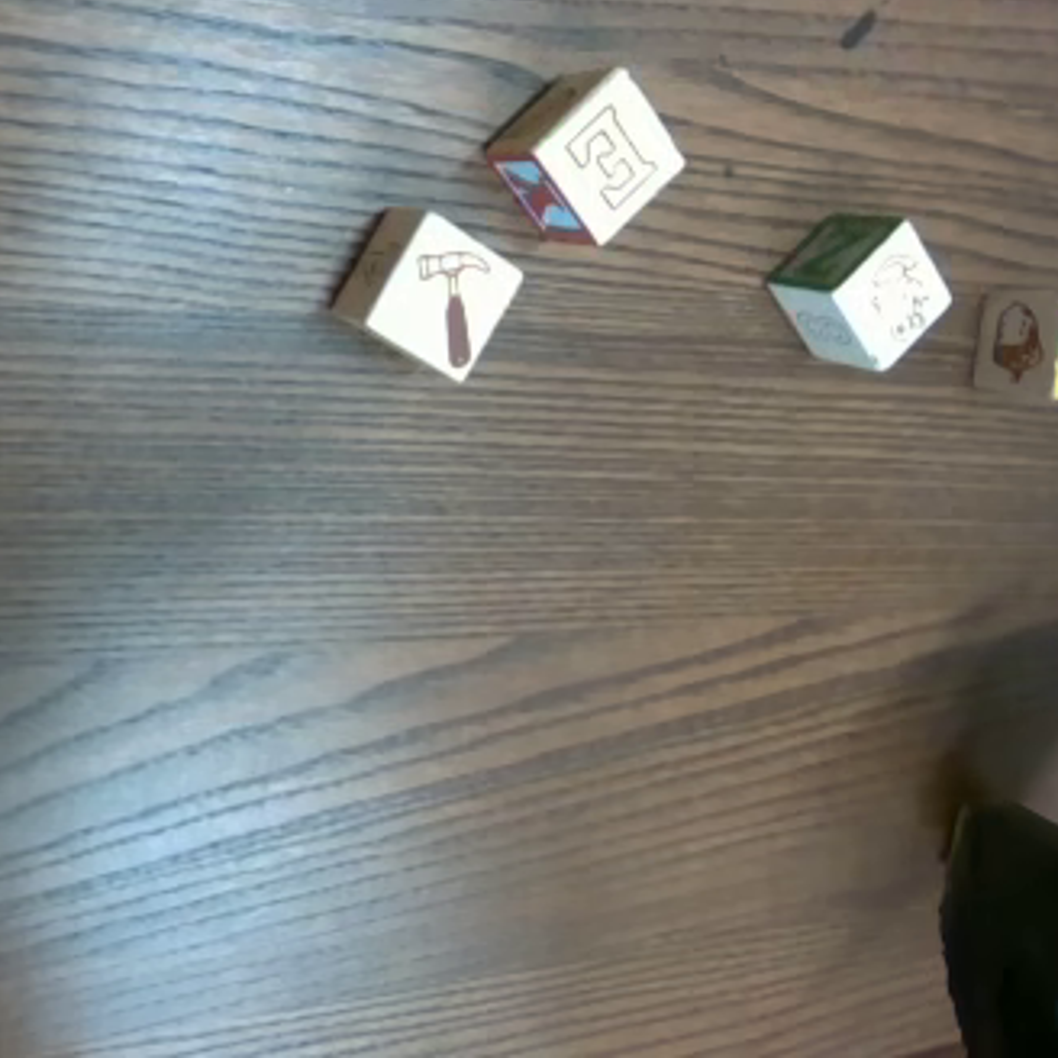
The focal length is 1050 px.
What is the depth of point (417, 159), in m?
0.264
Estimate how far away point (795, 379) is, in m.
0.318
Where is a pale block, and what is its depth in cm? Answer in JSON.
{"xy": [859, 288], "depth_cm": 27.8}
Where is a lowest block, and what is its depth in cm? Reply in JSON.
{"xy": [430, 285], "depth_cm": 24.2}
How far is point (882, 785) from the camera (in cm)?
37.6
